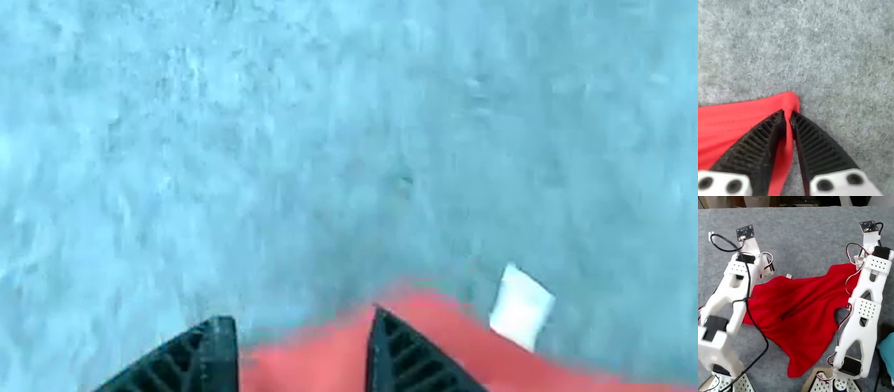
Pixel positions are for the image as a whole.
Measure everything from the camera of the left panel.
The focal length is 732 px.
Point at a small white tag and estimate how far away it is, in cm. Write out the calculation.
Pixel: (519, 303)
Opposite edges: (506, 338), (533, 278)
Size in the image = √((533 − 506)² + (338 − 278)²) = 66 px
Real size ≈ 1.5 cm
Distance from the camera = focal length × real size / size in the image = 732 × 1.5 / 66 = 16.6 cm
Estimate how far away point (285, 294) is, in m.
0.17
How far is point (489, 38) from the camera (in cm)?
16.7
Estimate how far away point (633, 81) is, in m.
0.17
